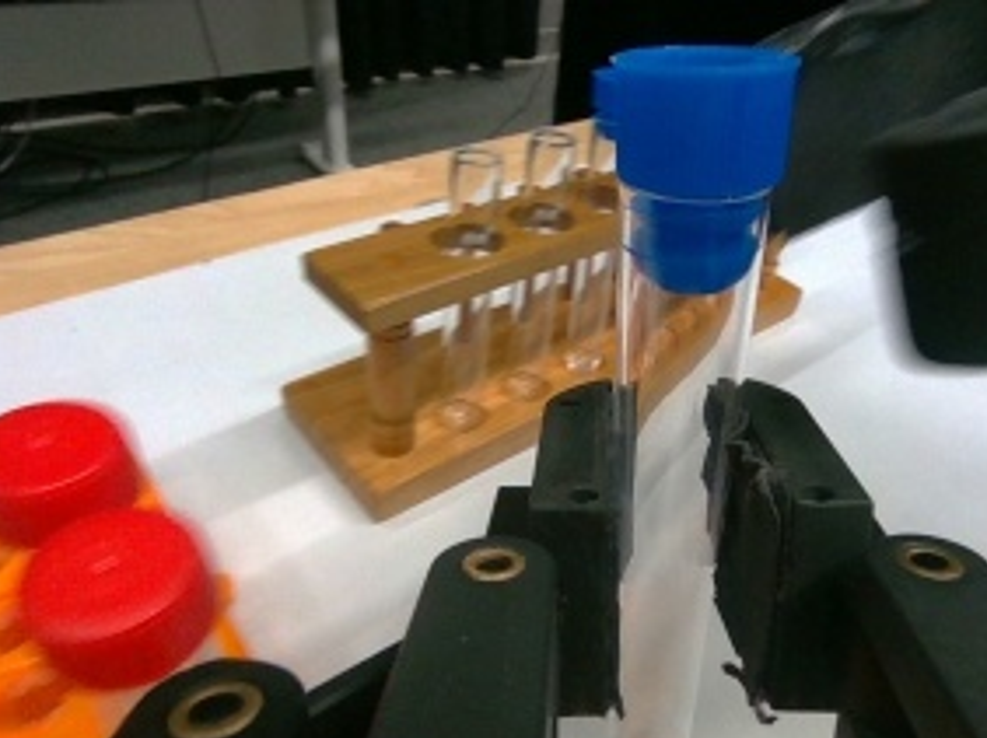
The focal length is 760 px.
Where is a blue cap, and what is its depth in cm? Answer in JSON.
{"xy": [694, 103], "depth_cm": 5.5}
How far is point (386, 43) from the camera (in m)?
2.219
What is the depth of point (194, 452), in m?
0.270
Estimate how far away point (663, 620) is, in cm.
9.1
